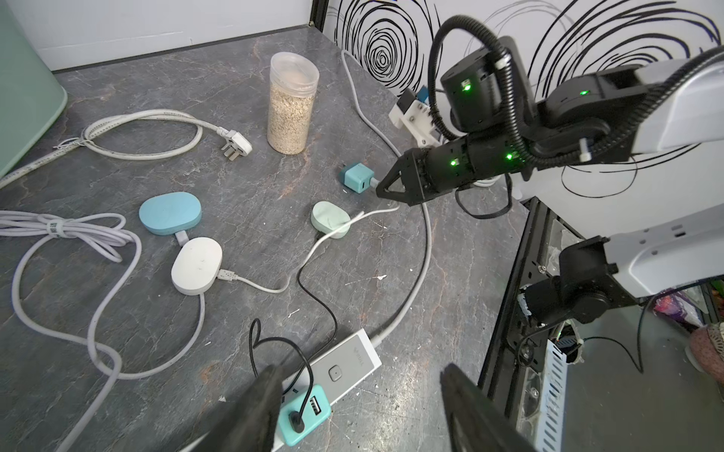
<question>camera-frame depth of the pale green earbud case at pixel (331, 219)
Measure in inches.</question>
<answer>14.4 inches.</answer>
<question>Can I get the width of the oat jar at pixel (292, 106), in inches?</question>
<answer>2.4 inches.</answer>
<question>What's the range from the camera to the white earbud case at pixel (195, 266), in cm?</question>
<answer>27.2 centimeters.</answer>
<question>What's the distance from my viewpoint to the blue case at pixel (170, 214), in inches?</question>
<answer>11.5 inches.</answer>
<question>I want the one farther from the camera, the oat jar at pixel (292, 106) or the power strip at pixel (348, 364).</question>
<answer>The oat jar.</answer>
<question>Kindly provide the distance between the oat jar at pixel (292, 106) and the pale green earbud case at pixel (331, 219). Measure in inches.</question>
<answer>6.3 inches.</answer>
